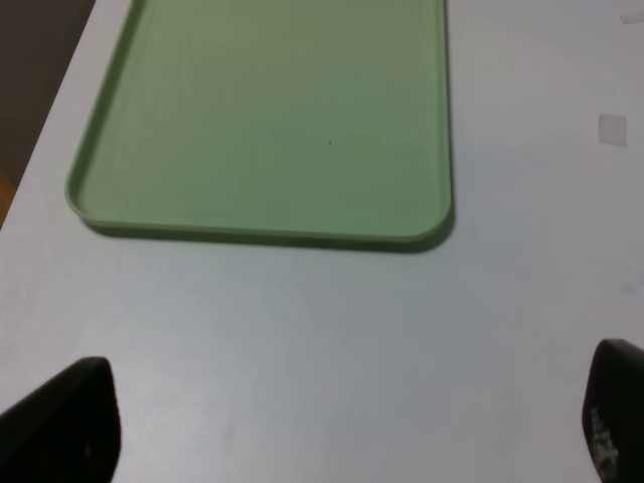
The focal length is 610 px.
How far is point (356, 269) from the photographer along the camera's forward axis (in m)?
0.39

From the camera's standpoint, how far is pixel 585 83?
46.7 cm

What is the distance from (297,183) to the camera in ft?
1.39

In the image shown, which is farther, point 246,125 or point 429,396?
point 246,125

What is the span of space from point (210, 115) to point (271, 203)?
92 millimetres

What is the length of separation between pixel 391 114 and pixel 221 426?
25.0 centimetres

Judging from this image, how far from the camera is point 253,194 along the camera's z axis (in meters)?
0.42

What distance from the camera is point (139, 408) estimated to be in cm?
34.4

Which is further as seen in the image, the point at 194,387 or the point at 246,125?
the point at 246,125

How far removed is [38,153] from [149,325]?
0.16m

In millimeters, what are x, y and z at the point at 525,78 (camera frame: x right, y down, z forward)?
(156, -121, 470)

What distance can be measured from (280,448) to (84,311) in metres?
0.15

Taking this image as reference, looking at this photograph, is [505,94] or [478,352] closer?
[478,352]

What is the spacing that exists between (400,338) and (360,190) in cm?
10.9

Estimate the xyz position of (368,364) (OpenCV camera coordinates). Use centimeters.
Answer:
(2.8, 7.4, 35.7)

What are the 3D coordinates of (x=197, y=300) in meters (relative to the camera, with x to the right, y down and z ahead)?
(-0.076, 0.038, 0.378)

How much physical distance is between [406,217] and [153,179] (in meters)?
0.17

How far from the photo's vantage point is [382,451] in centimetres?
33.3

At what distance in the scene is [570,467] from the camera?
1.075ft

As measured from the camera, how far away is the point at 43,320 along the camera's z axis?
37.2 centimetres

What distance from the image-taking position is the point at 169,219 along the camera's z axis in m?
0.41
